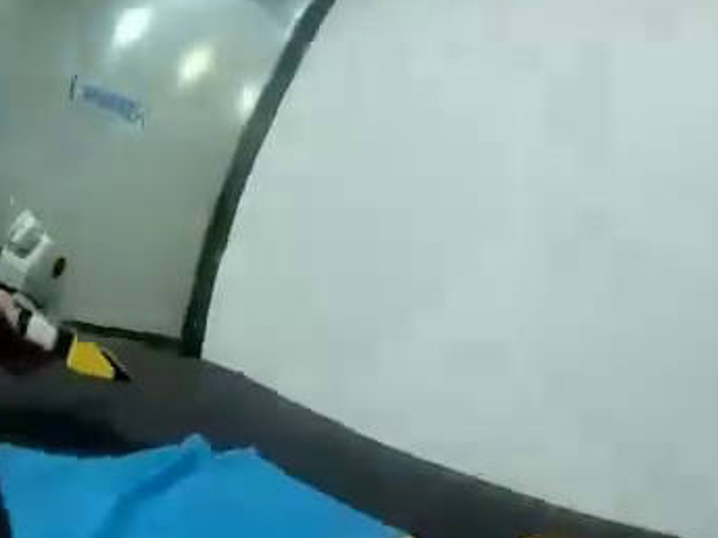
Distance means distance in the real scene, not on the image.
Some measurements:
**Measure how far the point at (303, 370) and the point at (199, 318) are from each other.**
About 43.2 cm.

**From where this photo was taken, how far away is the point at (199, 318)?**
Somewhere near 118.4 cm.

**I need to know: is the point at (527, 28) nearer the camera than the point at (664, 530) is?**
no

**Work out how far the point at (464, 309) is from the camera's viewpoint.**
Approximately 72.7 cm.

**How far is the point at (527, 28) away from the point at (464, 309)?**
Roughly 62.8 cm.

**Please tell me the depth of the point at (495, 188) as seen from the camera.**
75.0 cm.

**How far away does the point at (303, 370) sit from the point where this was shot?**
Depth: 92.3 cm.

